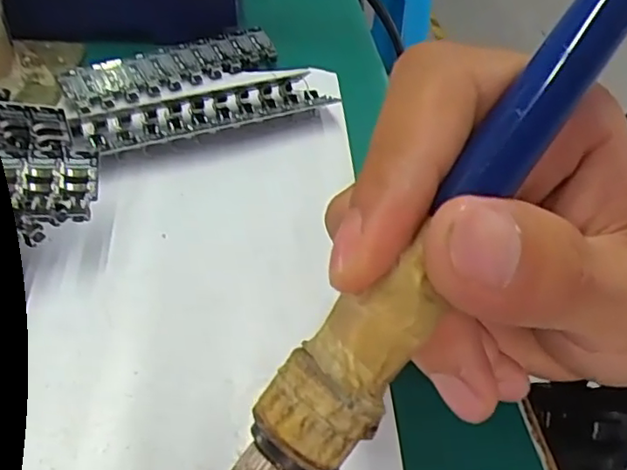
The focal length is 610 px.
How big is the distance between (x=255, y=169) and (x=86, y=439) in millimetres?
128

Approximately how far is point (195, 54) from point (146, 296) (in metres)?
0.151

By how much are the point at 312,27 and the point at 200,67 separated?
0.089 metres

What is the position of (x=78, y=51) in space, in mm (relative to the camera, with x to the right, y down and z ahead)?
(-120, -94, 310)

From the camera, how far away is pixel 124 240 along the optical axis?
0.219 meters

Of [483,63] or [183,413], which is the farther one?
[183,413]

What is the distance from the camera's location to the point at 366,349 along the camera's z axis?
0.116 m

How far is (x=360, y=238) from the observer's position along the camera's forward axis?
0.373 feet

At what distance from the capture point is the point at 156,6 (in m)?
0.316

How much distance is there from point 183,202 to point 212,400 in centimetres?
8.8

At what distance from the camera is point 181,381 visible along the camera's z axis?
18.1 cm

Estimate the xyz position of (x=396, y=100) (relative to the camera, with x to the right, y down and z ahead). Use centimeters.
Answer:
(1.7, -2.8, 12.6)

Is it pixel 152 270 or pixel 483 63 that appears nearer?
pixel 483 63

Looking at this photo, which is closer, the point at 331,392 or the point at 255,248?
the point at 331,392

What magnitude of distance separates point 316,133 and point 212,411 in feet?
0.464

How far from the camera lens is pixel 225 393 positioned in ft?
0.584

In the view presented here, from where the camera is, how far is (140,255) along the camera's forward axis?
0.216 meters

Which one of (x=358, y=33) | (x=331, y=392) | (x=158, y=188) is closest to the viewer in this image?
(x=331, y=392)

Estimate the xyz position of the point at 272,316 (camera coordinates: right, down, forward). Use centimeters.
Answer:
(-1.3, 2.7, 20.1)

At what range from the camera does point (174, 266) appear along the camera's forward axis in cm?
21.5

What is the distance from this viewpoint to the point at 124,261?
21.2cm

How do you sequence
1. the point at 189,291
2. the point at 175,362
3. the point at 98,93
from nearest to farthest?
the point at 175,362 → the point at 189,291 → the point at 98,93

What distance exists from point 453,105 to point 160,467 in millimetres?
118
